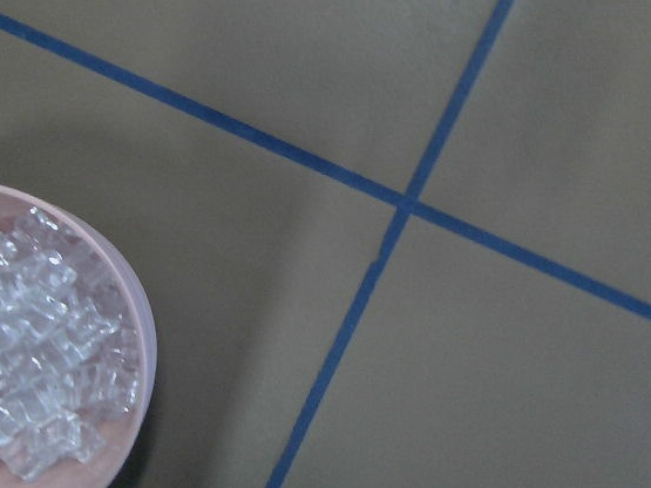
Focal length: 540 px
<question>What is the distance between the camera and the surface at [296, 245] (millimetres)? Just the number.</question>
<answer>376</answer>
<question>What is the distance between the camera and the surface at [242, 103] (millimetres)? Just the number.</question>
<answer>371</answer>
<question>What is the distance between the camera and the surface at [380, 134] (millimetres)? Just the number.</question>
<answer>370</answer>
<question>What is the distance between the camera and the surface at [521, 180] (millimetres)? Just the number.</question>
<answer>369</answer>
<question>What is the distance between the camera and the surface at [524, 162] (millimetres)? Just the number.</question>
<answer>368</answer>
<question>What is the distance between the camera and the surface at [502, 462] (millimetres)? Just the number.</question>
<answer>382</answer>
